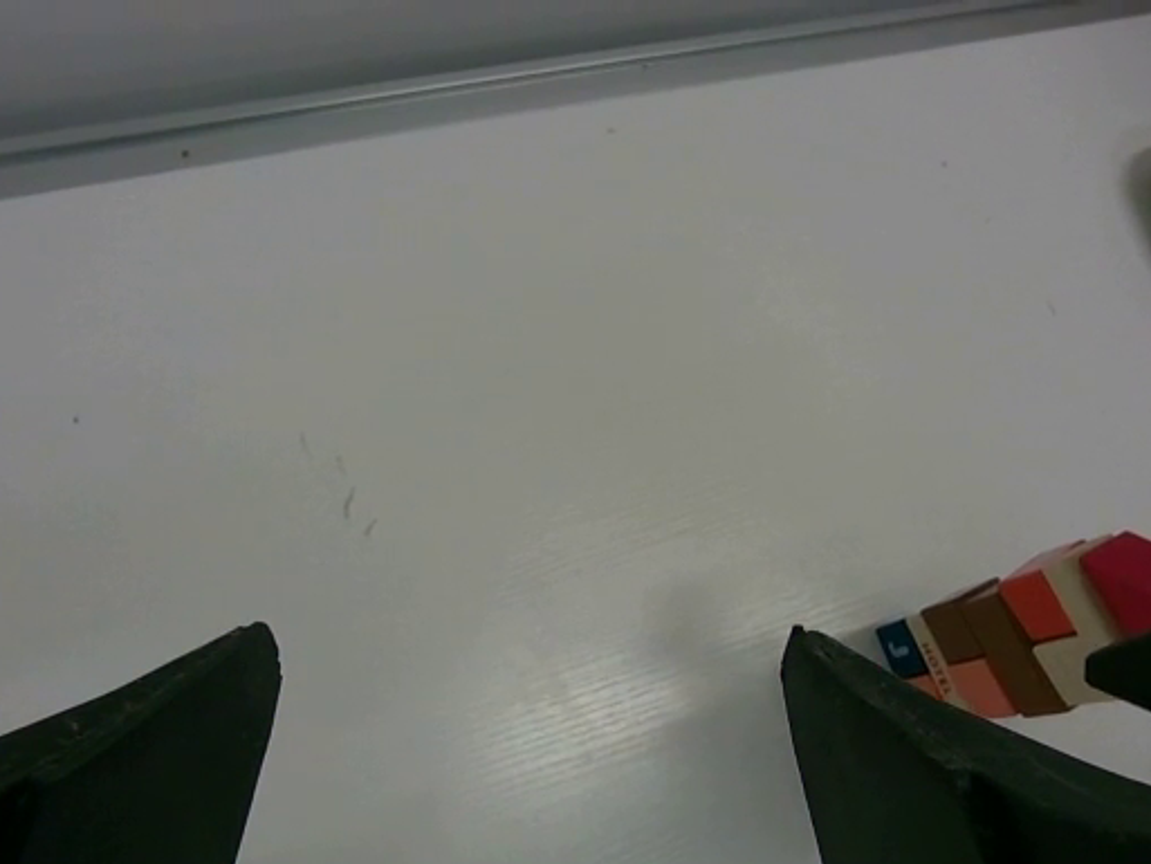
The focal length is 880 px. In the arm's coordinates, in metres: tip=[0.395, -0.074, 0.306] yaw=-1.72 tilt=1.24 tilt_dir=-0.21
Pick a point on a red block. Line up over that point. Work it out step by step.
Red block: pixel (1145, 582)
Where the gripper would land: (448, 793)
Offset right in the picture ≈ 0.252 m
Offset up in the picture ≈ 0.064 m
Picture right, in the arm's axes = (cos(yaw), sin(yaw)) = (cos(-1.72), sin(-1.72)) = (-0.149, -0.989)
Picture up, in the arm's axes = (-sin(yaw), cos(yaw)) = (0.989, -0.149)
Move = offset right × picture right + offset up × picture up = 0.252 × (-0.149, -0.989) + 0.064 × (0.989, -0.149) = (0.026, -0.259) m
Target = tip + move = (0.395, -0.074) + (0.026, -0.259) = (0.421, -0.333) m
Length of the move = √(0.026² + (-0.259)²) = 0.260 m
Lined up to begin with (within 0.02 m)? 0.260 ≥ 0.02, so no
